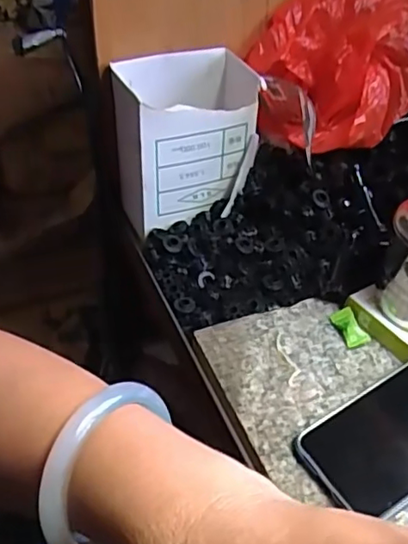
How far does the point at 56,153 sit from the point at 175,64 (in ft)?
1.69

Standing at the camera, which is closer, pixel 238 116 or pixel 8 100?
pixel 238 116

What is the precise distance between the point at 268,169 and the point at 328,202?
0.234ft

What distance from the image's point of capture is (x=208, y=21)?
593mm

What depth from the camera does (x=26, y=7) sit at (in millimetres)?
931

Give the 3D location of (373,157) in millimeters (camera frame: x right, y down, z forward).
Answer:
(162, -109, 562)

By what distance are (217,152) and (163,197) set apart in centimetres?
6.6

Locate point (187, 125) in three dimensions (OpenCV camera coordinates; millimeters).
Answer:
(-15, -130, 522)

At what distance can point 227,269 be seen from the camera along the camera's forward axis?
21.06 inches

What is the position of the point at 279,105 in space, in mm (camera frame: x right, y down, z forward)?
(78, -173, 611)

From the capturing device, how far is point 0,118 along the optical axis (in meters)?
1.02

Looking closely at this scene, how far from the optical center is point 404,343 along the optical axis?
0.47 metres

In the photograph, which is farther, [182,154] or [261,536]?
[182,154]

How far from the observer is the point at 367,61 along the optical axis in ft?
1.81

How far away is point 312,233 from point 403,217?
10.2 centimetres

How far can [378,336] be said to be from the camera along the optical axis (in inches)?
18.83

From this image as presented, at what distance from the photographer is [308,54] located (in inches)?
22.40

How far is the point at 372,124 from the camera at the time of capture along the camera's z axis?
0.55 metres

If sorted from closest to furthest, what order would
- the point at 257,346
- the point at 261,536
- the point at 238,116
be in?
the point at 261,536 < the point at 257,346 < the point at 238,116

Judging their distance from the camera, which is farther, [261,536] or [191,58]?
[191,58]

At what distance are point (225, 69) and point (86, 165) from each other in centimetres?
52.7

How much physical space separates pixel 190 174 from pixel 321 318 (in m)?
0.18

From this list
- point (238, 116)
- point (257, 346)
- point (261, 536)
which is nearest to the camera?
point (261, 536)
